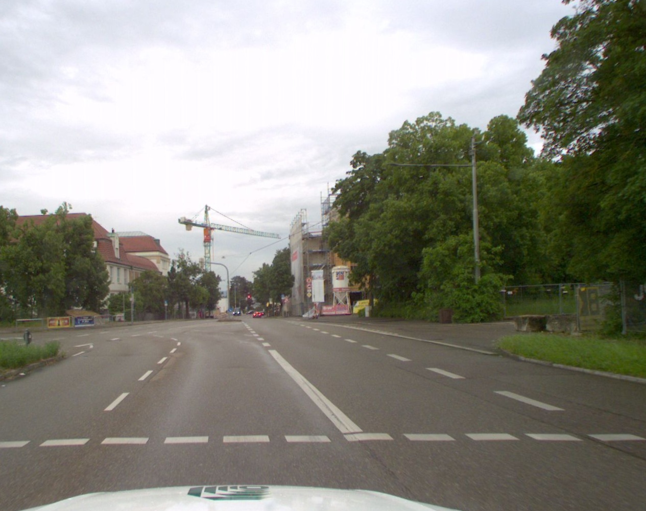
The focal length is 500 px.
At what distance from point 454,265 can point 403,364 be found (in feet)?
69.6

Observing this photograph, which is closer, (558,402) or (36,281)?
(558,402)

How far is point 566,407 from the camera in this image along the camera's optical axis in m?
7.89

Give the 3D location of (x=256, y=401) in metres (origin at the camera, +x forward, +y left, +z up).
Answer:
(7.45, 1.05, -2.23)

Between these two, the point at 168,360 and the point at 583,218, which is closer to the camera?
the point at 168,360

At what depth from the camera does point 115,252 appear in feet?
244

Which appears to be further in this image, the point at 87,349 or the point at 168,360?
the point at 87,349

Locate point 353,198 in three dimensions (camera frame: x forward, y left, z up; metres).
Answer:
(45.10, -2.20, 4.77)

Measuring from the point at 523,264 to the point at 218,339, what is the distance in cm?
2636

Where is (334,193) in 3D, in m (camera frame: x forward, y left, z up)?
(44.49, -0.52, 5.16)

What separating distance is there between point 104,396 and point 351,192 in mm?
35170

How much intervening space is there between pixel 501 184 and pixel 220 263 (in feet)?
84.8

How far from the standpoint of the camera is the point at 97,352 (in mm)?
15765

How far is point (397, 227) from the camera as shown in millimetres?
35676

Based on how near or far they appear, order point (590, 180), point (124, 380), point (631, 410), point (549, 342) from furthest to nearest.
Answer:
1. point (590, 180)
2. point (549, 342)
3. point (124, 380)
4. point (631, 410)

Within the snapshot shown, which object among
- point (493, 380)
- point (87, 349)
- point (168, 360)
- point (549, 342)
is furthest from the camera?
point (87, 349)

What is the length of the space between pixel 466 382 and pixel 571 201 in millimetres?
10187

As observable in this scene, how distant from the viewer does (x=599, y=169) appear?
697 inches

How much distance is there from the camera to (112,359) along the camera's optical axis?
44.2 feet

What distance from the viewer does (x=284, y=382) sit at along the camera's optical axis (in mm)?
9433

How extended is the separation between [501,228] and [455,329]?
52.1 ft

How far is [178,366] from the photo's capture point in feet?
38.4

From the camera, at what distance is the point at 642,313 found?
703 inches
